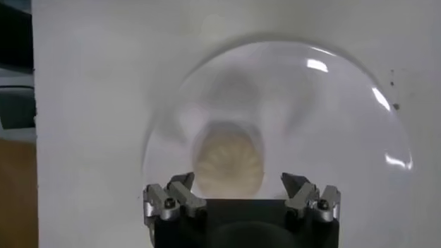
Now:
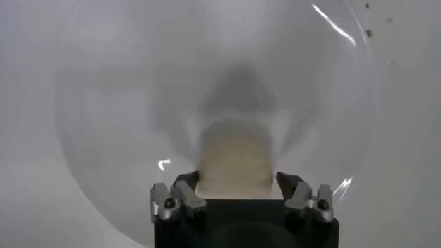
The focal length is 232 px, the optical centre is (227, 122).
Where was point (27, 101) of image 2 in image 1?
[117, 188]
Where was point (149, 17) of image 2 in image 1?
[218, 112]
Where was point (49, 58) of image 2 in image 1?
[135, 151]
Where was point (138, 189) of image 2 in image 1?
out of view
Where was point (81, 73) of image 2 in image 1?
[162, 163]
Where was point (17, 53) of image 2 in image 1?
[109, 149]
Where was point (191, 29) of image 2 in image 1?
[252, 119]
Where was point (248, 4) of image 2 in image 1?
[298, 97]
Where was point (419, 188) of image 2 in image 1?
out of view
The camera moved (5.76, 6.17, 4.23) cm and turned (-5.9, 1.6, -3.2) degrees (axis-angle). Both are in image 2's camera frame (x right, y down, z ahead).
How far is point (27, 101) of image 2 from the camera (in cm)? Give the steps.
In image 1: (117, 188)
Lens distortion: small
Without the rotation = (117, 188) rotated by (5.9, -1.6, 3.2) degrees = (109, 157)
Disparity in x = 109 − 27 = 82 px
Pixels from centre = 109 − 227 = -118 px
Depth = (focal length × move right − pixels from centre × move ahead) / disparity = (232 × 5.76 − (-118) × 4.23) / 82 = (1336.32 − (-499.14)) / 82 = 1835.46 / 82 = 22.4 cm
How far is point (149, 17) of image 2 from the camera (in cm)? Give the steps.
In image 1: (218, 112)
Lens distortion: small
Without the rotation = (218, 112) rotated by (5.9, -1.6, 3.2) degrees = (213, 87)
Disparity in y = 87 − 17 = 70 px
Pixels from centre = 87 − 122 = -35 px
Depth = (focal length × move down − pixels from centre × move ahead) / disparity = (232 × 6.17 − (-35) × 4.23) / 70 = (1431.44 − (-148.05)) / 70 = 1579.49 / 70 = 22.6 cm
